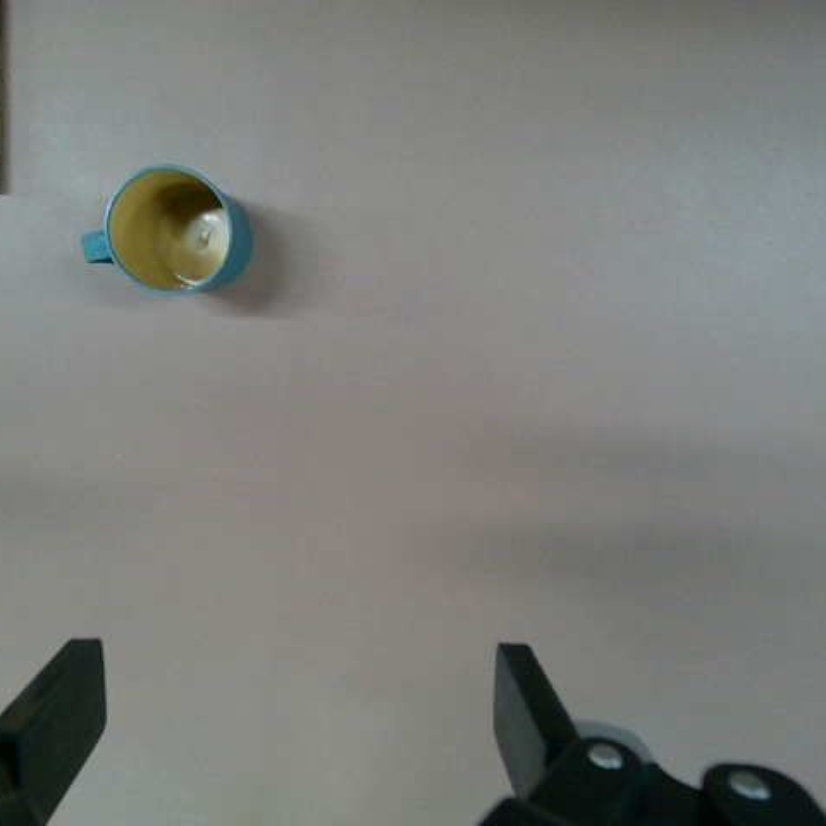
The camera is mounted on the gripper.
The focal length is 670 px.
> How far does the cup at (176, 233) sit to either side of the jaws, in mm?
Left 120 mm.
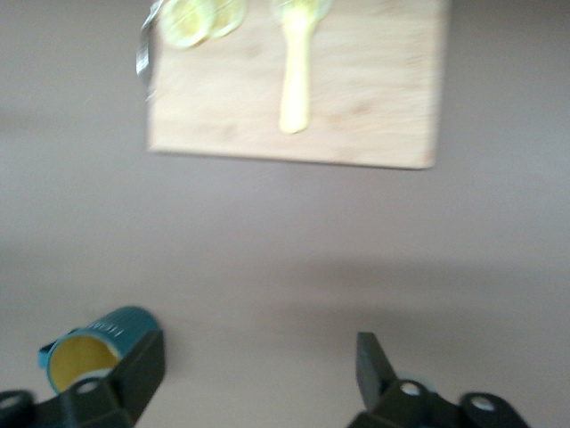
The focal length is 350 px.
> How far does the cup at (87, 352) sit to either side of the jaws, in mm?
Left 218 mm.
